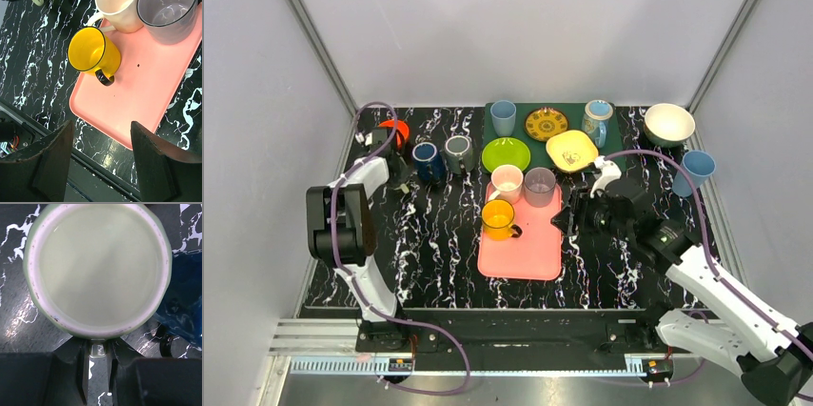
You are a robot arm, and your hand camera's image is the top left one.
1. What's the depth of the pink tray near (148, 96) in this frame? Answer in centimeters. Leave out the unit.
33.3
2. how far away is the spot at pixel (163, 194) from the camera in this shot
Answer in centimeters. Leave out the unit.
6.8
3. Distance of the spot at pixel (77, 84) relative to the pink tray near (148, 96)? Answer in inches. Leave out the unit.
7.1
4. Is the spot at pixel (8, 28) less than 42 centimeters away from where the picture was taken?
no
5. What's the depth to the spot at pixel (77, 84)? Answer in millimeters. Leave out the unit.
414
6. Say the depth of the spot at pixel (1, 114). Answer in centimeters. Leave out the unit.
57.0
